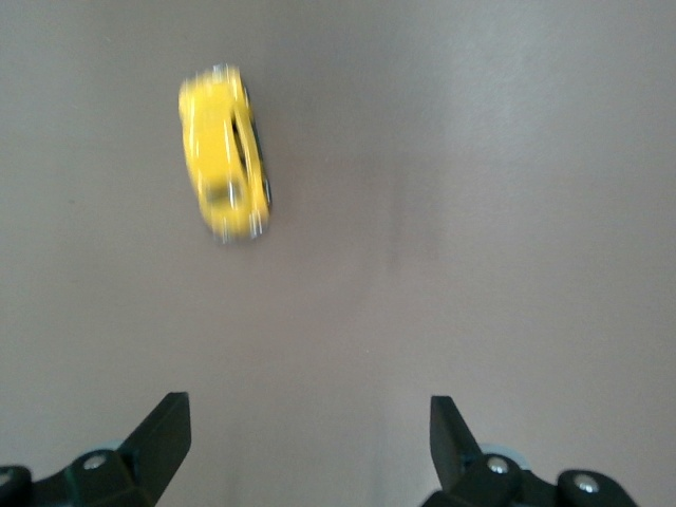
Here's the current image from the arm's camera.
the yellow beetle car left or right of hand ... Left
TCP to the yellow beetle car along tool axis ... 8.9 centimeters
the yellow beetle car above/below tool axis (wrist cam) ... Up: 10.5 centimeters
